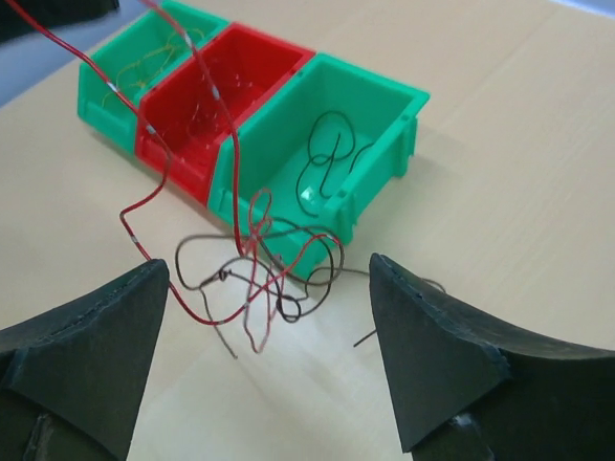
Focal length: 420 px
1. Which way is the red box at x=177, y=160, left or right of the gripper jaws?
Left
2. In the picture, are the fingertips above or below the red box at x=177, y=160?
Below
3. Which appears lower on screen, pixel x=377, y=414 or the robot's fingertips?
Pixel x=377, y=414
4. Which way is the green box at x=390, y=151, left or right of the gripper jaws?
Right
